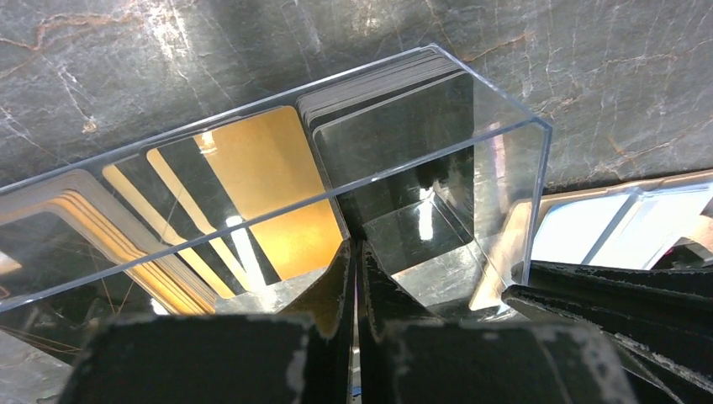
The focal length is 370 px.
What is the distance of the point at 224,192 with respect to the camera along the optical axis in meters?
0.143

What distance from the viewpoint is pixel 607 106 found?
17.2 cm

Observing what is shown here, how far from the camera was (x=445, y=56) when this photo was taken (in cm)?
13.5

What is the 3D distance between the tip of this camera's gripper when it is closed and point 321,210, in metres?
0.028

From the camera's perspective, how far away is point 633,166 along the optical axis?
0.675 ft

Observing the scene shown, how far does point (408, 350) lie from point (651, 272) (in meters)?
0.112

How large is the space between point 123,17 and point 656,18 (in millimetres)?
195

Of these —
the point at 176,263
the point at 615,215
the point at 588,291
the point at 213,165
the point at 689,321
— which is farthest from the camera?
the point at 615,215

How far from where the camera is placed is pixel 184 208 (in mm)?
143

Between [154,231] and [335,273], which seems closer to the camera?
[335,273]

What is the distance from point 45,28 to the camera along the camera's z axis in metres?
0.102

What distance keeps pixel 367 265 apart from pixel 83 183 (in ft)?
0.351

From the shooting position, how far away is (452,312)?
10.37 inches

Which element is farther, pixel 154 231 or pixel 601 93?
pixel 601 93

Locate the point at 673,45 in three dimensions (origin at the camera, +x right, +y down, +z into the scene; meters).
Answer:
(0.136, -0.070, 0.159)

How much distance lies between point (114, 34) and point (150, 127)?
3.1cm

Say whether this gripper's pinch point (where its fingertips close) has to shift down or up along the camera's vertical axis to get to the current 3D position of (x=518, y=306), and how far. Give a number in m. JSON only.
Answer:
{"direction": "down", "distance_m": 0.020}

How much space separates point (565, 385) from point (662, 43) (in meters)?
0.189

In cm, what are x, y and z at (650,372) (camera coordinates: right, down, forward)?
(8.6, 5.1, 10.8)

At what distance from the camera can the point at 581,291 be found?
119 millimetres

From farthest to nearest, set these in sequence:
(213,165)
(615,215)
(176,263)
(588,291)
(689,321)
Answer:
(615,215) > (176,263) > (213,165) > (588,291) > (689,321)

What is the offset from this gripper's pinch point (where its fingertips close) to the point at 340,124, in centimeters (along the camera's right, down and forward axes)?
(-0.6, -4.7, -1.6)

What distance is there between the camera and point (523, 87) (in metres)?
0.153

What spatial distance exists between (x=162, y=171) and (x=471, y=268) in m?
0.181

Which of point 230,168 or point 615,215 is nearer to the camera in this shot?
point 230,168

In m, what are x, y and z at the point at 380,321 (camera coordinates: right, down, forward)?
(0.004, 0.023, 0.072)

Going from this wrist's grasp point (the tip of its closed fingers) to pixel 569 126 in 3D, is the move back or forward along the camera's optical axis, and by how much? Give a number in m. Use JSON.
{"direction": "forward", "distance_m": 0.025}
